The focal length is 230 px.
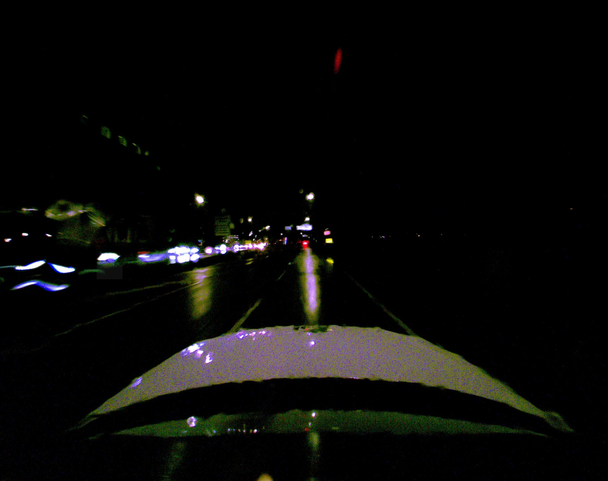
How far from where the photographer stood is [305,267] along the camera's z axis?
73804mm

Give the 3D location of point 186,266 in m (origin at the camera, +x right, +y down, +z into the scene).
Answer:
(-7.10, 1.57, 13.29)

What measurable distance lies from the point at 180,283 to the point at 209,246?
14.3m

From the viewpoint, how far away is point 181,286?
317 inches

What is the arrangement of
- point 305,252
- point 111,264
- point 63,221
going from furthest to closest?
1. point 305,252
2. point 63,221
3. point 111,264

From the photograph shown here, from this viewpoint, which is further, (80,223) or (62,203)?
(80,223)

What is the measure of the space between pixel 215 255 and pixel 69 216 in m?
42.5

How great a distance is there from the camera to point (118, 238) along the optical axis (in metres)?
43.5

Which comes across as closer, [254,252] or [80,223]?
[254,252]

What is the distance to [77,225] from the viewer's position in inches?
1703

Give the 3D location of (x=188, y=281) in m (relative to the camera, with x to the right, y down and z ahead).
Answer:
(-4.76, 1.65, 9.05)

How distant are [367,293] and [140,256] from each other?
2267 centimetres

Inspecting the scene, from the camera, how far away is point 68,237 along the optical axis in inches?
1708

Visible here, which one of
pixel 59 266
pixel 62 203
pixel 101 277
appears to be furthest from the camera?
pixel 62 203

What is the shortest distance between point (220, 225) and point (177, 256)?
17096mm

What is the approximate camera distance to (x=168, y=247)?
4849cm

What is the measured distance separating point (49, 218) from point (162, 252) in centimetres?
2670

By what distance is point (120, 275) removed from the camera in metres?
9.91

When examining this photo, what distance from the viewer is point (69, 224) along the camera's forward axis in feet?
143

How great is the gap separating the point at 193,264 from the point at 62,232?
160ft

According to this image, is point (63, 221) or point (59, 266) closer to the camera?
point (59, 266)

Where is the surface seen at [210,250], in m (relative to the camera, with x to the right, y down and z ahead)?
(-9.49, 1.03, 21.99)

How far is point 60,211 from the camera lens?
19527 mm
